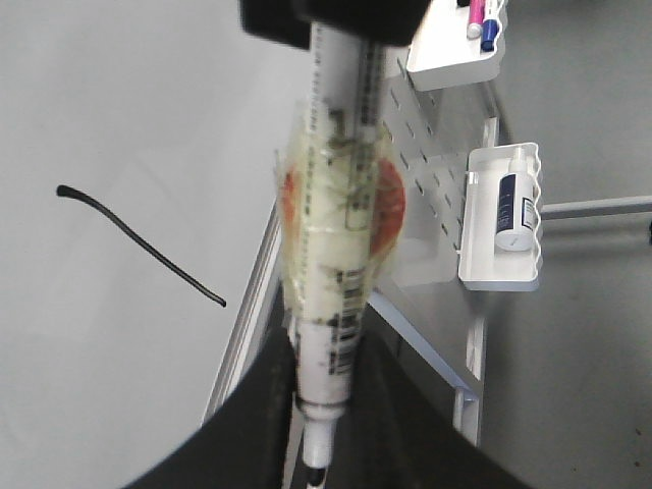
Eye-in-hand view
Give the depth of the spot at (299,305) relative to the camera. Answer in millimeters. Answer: Around 96 mm.
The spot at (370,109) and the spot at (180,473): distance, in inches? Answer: They're about 2.3 in apart.
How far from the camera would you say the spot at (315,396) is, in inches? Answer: About 3.9 in.
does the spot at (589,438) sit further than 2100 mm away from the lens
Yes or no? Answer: No
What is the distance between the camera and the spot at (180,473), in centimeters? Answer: Around 6.2 cm.
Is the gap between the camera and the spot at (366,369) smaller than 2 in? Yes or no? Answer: No
